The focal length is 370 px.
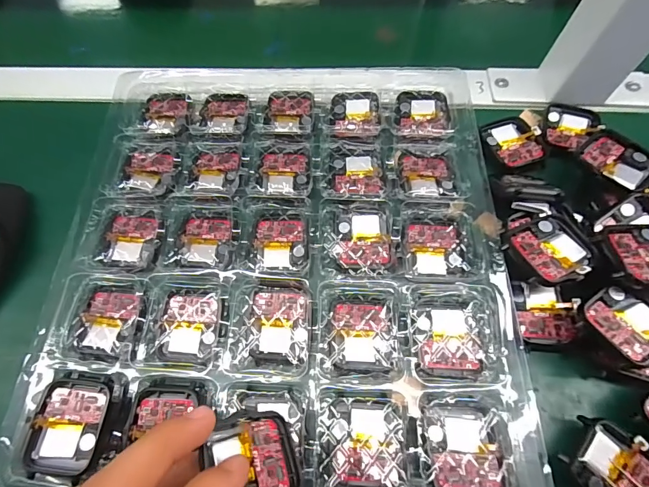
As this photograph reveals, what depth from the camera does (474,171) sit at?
0.26 m

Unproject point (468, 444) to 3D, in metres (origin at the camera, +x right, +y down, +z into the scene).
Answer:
(0.070, 0.100, 0.196)

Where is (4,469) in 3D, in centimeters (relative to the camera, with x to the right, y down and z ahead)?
(-15.6, 11.0, 16.4)

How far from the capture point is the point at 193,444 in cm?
14.1

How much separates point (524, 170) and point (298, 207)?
6.52 inches

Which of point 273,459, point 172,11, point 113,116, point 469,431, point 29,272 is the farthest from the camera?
point 172,11

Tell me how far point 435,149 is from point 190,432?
22.9 cm

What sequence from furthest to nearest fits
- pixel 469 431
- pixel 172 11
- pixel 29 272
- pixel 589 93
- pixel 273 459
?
pixel 172 11, pixel 589 93, pixel 29 272, pixel 469 431, pixel 273 459

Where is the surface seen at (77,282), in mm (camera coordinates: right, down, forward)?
(-151, 24, 211)

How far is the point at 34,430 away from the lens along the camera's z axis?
6.80 inches

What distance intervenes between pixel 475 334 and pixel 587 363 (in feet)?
0.21

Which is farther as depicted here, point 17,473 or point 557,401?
point 557,401

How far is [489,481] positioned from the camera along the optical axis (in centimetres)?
18.5

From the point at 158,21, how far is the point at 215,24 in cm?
14.2

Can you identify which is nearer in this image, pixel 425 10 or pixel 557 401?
pixel 557 401

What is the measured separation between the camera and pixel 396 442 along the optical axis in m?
0.19

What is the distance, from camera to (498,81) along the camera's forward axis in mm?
317

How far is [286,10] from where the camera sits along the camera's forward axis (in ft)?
3.14

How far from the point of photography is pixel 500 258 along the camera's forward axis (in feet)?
0.73

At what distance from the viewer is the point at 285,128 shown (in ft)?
0.90

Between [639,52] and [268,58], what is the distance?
91.0 centimetres

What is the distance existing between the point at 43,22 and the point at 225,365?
1504mm

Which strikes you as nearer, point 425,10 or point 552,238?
point 552,238
